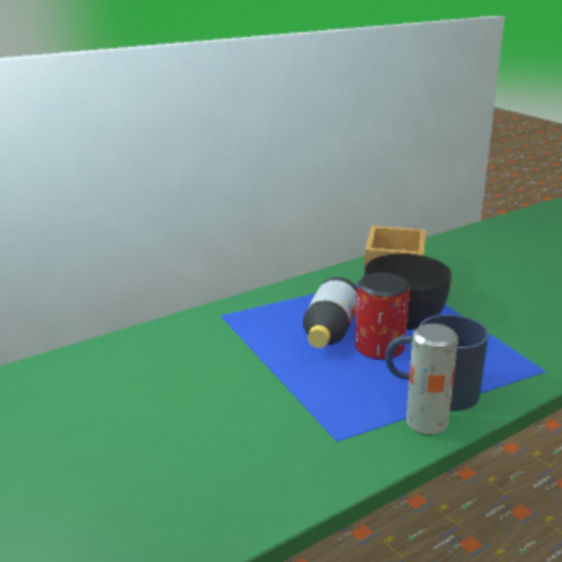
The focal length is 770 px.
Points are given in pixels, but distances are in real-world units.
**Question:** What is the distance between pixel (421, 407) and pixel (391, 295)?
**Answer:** ~19.0 cm

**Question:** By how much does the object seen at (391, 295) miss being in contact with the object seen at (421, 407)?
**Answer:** ~13.1 cm

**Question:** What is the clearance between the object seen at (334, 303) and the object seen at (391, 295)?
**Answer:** ~1.1 cm

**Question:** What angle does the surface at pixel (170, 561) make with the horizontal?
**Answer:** ~0°

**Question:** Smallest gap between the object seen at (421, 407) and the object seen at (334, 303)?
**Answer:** ~17.0 cm

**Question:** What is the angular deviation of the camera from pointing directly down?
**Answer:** ~64°

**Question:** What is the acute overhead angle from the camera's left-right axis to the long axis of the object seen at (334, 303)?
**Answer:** ~73°

